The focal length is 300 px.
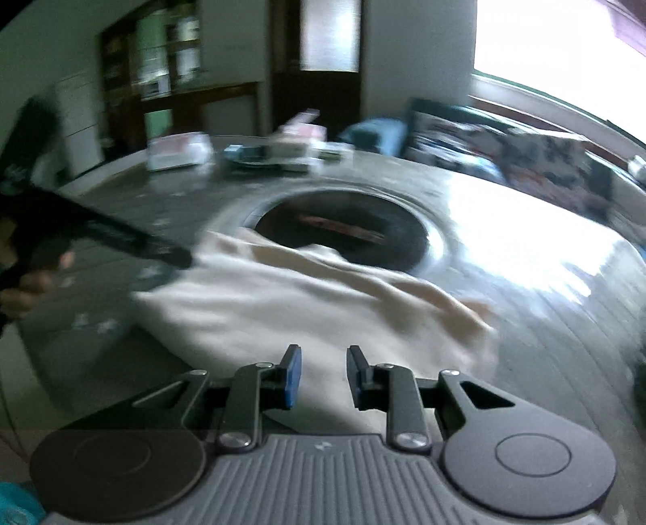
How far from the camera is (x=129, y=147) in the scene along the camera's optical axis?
331.9cm

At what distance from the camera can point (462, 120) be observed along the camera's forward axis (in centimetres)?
162.8

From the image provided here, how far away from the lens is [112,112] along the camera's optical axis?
10.024 ft

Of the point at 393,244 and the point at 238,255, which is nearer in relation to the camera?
the point at 238,255

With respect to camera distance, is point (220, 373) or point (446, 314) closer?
point (220, 373)

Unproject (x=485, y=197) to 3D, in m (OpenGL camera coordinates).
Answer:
(0.294, 0.151, -0.474)

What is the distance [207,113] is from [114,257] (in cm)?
261.4

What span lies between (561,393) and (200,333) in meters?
0.30

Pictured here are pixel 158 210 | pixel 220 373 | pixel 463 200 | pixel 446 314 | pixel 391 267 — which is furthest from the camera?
pixel 463 200

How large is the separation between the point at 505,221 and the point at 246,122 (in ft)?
8.58

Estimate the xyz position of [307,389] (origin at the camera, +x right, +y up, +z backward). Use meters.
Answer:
(-0.010, -0.066, -0.172)

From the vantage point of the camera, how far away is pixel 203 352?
0.20m

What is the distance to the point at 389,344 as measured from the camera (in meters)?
0.20

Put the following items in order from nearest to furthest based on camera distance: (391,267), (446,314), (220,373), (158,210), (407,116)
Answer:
(220,373)
(446,314)
(391,267)
(158,210)
(407,116)

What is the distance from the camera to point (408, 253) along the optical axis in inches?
13.05

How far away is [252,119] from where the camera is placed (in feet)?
7.86

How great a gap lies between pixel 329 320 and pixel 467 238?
0.800 ft

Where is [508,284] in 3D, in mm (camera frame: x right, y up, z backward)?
(205, -5, -287)

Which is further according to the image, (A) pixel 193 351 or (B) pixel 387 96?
(B) pixel 387 96

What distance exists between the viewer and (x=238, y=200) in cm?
42.7

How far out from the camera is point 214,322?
0.701 ft

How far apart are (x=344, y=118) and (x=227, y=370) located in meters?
2.50

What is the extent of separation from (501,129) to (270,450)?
2.17m
